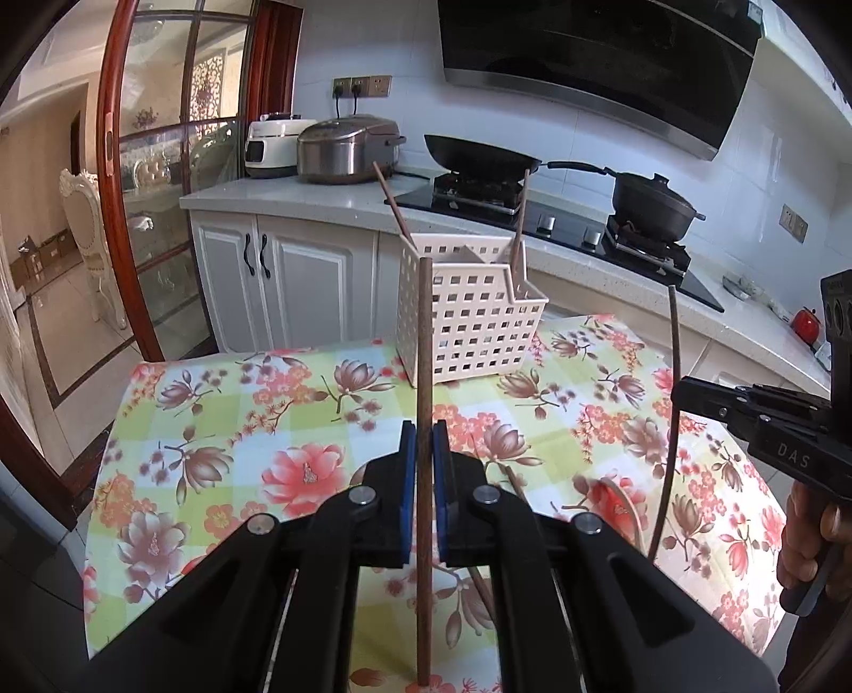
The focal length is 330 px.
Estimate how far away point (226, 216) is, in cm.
77.2
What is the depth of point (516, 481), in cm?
27.3
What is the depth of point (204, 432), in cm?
26.6
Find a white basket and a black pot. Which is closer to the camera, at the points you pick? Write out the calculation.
White basket: at (483, 328), depth ≈ 32.8 cm
Black pot: at (661, 215), depth ≈ 55.5 cm
Depths: 32.8 < 55.5
Closer to the camera: white basket
